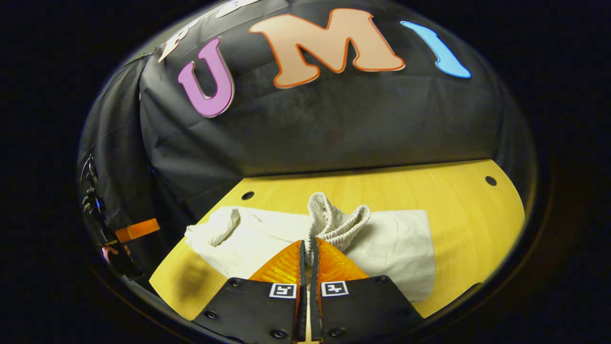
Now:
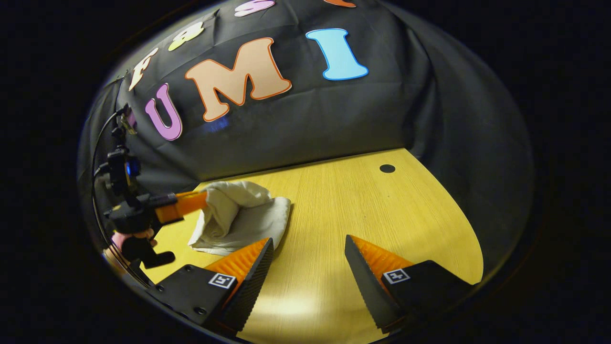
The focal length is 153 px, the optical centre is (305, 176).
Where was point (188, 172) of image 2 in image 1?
[229, 163]
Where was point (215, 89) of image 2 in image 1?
[298, 45]
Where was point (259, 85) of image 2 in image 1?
[365, 54]
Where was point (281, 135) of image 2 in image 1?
[393, 123]
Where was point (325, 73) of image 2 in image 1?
[438, 64]
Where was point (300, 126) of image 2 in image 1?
[416, 116]
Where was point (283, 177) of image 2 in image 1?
[386, 181]
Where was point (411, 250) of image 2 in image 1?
out of view
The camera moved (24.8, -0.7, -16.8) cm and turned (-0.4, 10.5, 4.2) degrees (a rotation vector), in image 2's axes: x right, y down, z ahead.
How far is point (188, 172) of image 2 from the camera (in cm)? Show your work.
Match in image 1: (229, 163)
Lens distortion: too large to triangulate
Estimated depth ≈ 69.1 cm
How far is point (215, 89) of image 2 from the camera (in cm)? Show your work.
Match in image 1: (298, 45)
Lens distortion: too large to triangulate
Estimated depth ≈ 40.8 cm
